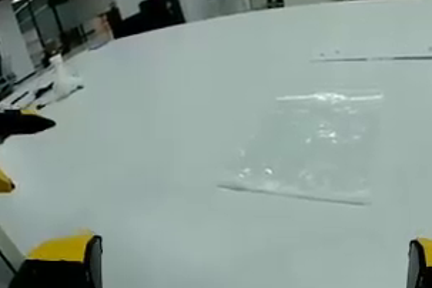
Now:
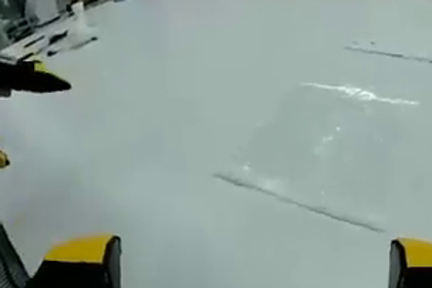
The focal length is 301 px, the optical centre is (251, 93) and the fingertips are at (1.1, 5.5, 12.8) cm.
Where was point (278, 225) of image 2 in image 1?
[280, 217]
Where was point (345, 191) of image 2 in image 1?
[334, 180]
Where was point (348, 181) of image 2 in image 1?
[334, 172]
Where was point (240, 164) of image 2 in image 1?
[235, 173]
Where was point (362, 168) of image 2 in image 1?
[345, 160]
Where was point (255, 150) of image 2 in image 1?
[248, 160]
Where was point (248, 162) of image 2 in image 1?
[243, 171]
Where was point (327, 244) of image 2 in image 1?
[325, 225]
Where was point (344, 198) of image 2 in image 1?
[334, 188]
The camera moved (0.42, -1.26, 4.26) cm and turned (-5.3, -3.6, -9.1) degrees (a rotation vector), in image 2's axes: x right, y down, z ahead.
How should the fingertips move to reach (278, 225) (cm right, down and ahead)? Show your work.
In image 1: (280, 217)
Lens distortion: noticeable, but triangulation still works here
Without the rotation = (280, 217) rotated by (5.3, 3.6, 9.1) degrees = (281, 191)
Parallax in y = 191 − 225 = -34 px
Pixels from centre = 191 − 93 = 98 px
Depth = (focal length × move down − pixels from centre × move ahead) / parallax = (301 × (-1.26) − 98 × 4.26) / (-34) = (-379.26 − 417.48) / (-34) = -796.74 / (-34) = 23.4 cm
Right of the camera ≈ 2.3 cm
Down from the camera ≈ 11.1 cm
From the fingertips = (right, down, depth) − fingertips = (2.3, 11.1, 23.4) − (1.1, 5.5, 12.8) = (1.2, 5.6, 10.6) cm
Would closing now pinch that exact spot? no
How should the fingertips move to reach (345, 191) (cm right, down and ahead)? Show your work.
In image 1: (334, 180)
Lens distortion: noticeable, but triangulation still works here
Without the rotation = (334, 180) rotated by (5.3, 3.6, 9.1) degrees = (340, 165)
Parallax in y = 165 − 191 = -26 px
Pixels from centre = 165 − 93 = 72 px
Depth = (focal length × move down − pixels from centre × move ahead) / parallax = (301 × (-1.26) − 72 × 4.26) / (-26) = (-379.26 − 306.72) / (-26) = -685.98 / (-26) = 26.4 cm
Right of the camera ≈ 8.9 cm
Down from the camera ≈ 9.3 cm
From the fingertips = (right, down, depth) − fingertips = (8.9, 9.3, 26.4) − (1.1, 5.5, 12.8) = (7.8, 3.8, 13.6) cm
Would closing now pinch that exact spot? no
